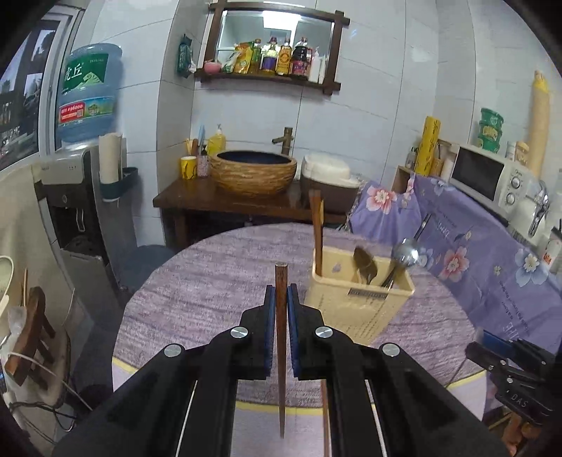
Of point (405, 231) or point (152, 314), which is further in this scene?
point (405, 231)

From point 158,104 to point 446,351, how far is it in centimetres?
116.3

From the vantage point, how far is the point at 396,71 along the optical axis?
0.89 m

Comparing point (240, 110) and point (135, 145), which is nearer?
point (135, 145)

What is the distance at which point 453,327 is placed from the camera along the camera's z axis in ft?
1.15

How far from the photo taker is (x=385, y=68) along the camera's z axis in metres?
0.88

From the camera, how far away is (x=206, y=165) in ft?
3.33

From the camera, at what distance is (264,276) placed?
465mm

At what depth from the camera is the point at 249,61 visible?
803 millimetres

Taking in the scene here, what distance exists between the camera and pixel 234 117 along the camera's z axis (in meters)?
1.03

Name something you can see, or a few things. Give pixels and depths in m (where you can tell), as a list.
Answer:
- dark wooden chopstick (280, 348)
- cream perforated utensil basket (358, 309): 0.264 m

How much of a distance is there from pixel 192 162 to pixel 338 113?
2.741 feet

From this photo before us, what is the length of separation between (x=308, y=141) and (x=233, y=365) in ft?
4.02

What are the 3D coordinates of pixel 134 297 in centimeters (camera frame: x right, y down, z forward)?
(-29.3, 12.3, 34.4)

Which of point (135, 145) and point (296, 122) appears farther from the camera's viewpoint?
point (296, 122)

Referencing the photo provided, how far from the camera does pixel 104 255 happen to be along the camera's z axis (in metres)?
0.65

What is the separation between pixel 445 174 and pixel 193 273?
1255 mm

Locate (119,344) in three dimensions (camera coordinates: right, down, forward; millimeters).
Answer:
(-271, 182, 250)
